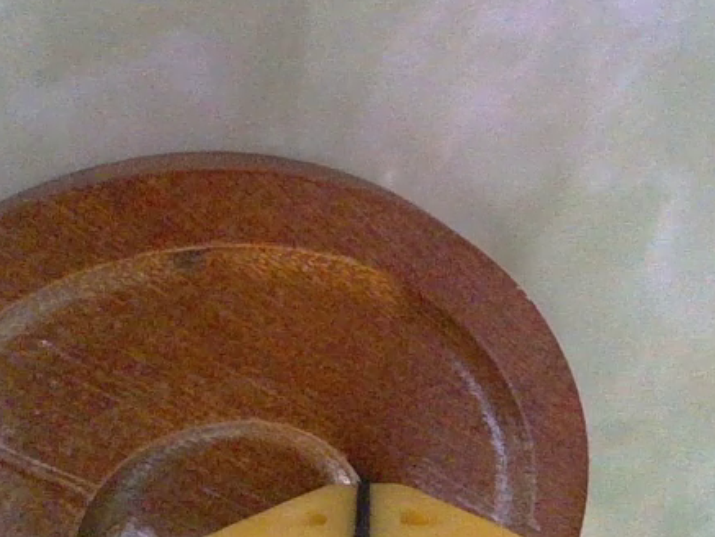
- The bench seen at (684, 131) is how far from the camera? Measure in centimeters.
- 9.7cm
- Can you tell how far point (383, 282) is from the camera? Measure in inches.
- 3.1in
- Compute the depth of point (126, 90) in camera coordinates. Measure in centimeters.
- 7.6cm
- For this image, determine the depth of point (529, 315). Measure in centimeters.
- 8.5cm
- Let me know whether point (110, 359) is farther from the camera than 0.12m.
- no
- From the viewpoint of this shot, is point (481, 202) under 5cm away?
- no
